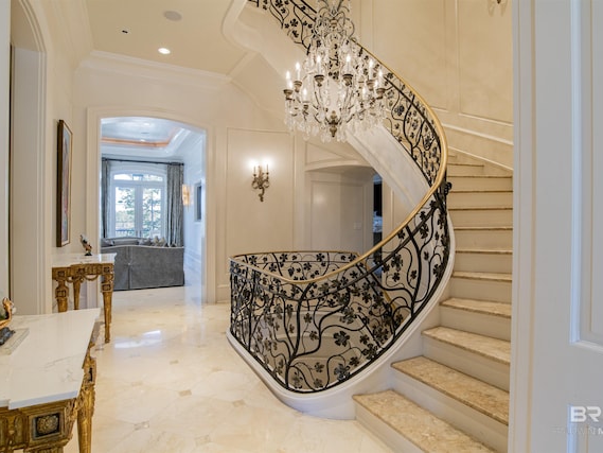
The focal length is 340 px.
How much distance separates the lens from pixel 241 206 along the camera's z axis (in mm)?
6170

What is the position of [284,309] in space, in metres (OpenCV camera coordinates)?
(-0.14, 0.71, 2.95)

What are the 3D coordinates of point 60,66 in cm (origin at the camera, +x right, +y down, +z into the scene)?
(-281, -187, 402)

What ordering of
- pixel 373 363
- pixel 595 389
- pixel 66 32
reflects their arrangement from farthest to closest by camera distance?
pixel 66 32 → pixel 373 363 → pixel 595 389

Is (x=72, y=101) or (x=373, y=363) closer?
(x=373, y=363)

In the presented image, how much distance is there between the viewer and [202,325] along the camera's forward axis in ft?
15.6

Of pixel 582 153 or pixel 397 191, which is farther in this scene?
pixel 397 191

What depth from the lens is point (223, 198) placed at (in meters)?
6.02

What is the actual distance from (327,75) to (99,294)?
15.2 ft

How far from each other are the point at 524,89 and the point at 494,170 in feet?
12.3

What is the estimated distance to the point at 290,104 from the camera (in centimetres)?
368

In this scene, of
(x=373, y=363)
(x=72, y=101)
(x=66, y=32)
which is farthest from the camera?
(x=72, y=101)

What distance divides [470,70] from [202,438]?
18.3 ft

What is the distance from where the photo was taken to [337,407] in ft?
8.22

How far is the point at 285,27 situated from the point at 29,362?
15.1ft

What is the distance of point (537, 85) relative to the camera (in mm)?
1056

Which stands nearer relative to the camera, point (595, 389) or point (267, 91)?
point (595, 389)

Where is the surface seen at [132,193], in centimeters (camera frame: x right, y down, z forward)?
(-561, -109, 1149)

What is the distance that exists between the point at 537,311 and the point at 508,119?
4.36 metres

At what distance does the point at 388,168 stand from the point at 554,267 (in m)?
3.24

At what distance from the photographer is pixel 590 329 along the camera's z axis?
0.93m

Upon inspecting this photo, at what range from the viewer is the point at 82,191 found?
199 inches

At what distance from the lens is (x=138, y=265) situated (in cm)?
720
